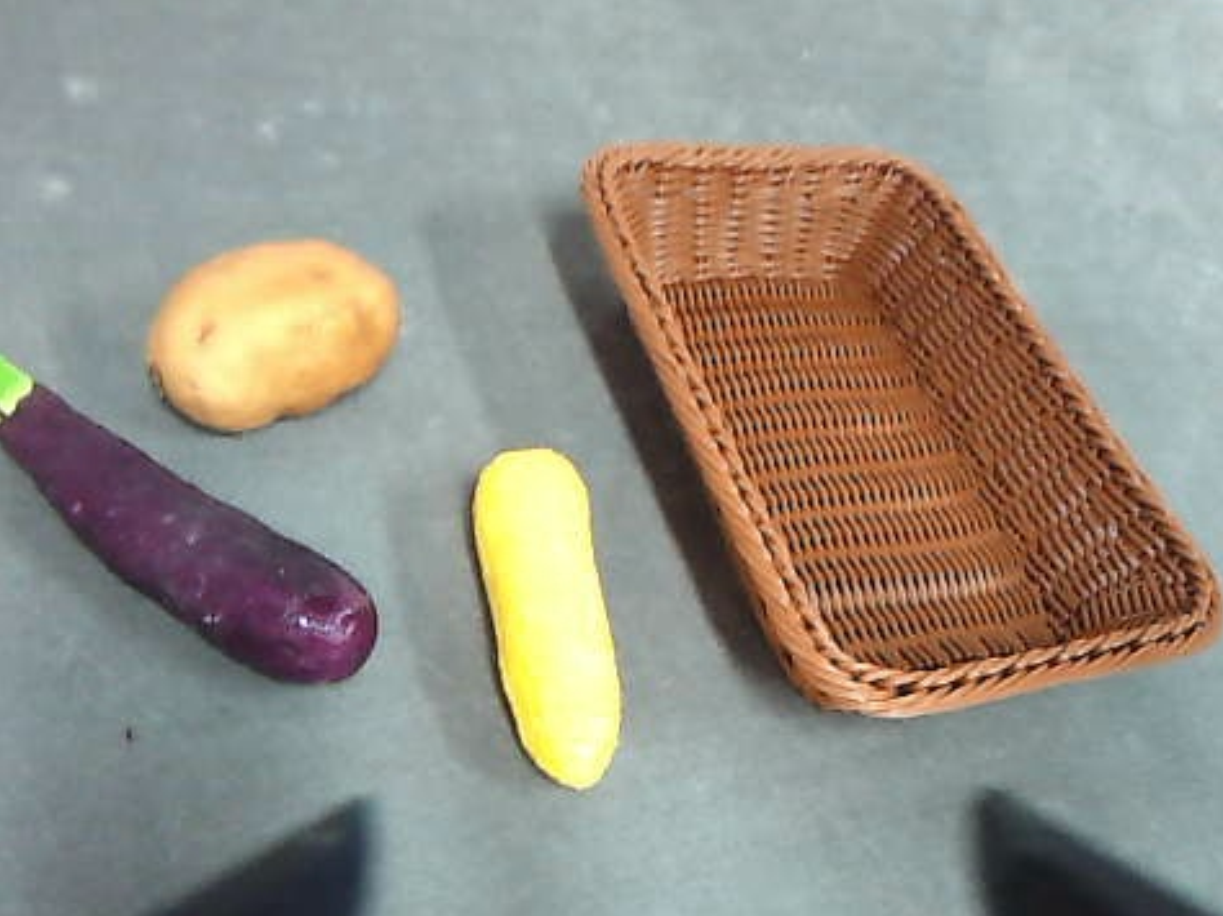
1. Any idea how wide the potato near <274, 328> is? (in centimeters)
6.1 centimeters.
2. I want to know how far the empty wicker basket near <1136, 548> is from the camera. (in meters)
0.475 meters.
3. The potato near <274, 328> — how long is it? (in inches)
3.7 inches.
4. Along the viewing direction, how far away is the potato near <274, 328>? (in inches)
16.4 inches.
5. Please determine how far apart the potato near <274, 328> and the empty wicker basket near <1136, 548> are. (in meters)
0.342 meters.
